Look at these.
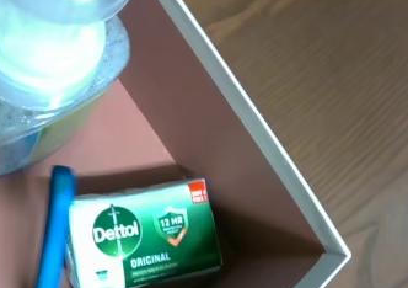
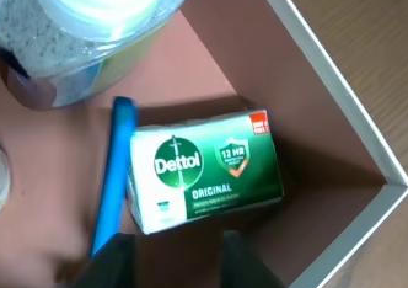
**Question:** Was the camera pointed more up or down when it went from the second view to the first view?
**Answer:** Up.

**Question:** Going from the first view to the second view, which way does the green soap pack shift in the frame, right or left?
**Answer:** Right.

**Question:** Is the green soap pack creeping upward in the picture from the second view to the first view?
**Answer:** No.

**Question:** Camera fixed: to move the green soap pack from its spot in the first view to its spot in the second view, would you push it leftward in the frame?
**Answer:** No.

